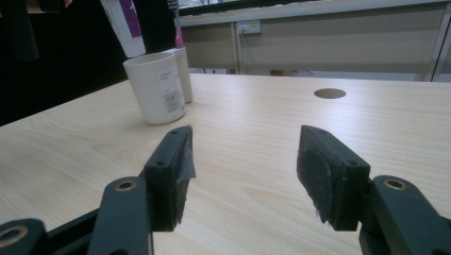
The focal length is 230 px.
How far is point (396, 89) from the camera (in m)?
0.365
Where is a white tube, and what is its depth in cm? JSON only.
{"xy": [127, 32], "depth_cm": 29.6}
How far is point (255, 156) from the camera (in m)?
0.257
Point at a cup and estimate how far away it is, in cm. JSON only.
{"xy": [151, 69], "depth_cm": 31.7}
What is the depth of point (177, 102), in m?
0.356
